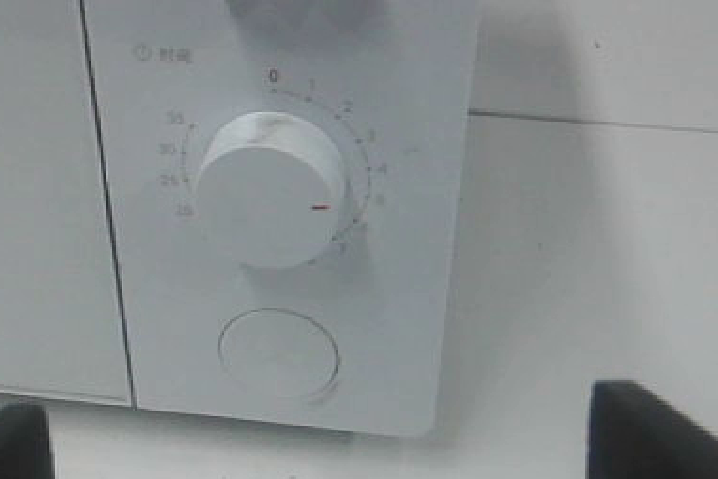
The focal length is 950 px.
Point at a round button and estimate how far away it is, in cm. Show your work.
Position in the image: (280, 350)
Edge pixels: (220, 338), (336, 367)
Size in pixels = √((336 - 220)² + (367 - 338)²) = 120 px
Real size ≈ 3.5 cm
Depth = focal length · real size / size in pixels = 950 · 3.5 / 120 = 27.7 cm
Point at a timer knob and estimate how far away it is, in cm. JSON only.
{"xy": [263, 187], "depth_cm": 22.4}
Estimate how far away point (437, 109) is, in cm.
22.5
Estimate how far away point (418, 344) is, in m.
0.266
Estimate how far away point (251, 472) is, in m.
0.298
